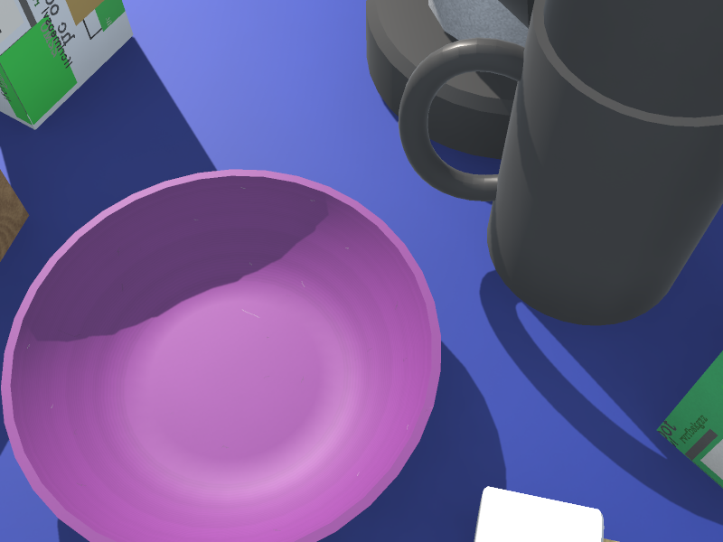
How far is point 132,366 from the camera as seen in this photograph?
0.301 metres

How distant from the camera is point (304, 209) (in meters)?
0.311

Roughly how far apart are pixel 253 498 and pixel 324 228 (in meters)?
0.099

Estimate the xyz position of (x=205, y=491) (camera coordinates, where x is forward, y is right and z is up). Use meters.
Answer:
(0.276, -0.051, -0.072)

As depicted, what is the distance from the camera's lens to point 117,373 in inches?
11.72

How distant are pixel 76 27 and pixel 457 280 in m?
0.192

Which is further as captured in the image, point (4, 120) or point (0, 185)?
point (4, 120)

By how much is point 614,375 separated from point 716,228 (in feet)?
0.260

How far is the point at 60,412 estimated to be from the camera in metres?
0.279

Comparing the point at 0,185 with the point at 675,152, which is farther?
the point at 0,185

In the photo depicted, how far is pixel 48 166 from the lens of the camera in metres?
0.352

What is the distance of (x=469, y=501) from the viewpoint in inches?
10.96

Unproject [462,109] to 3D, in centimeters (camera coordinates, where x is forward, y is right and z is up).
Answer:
(32.6, 3.9, 6.2)

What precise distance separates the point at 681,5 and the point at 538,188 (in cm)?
7.4

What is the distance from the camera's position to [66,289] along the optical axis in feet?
0.969

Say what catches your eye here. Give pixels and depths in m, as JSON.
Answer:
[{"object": "bowl", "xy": [221, 363], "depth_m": 0.301}]

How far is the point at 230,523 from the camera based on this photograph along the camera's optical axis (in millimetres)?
263

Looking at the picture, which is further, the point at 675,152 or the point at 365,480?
the point at 365,480
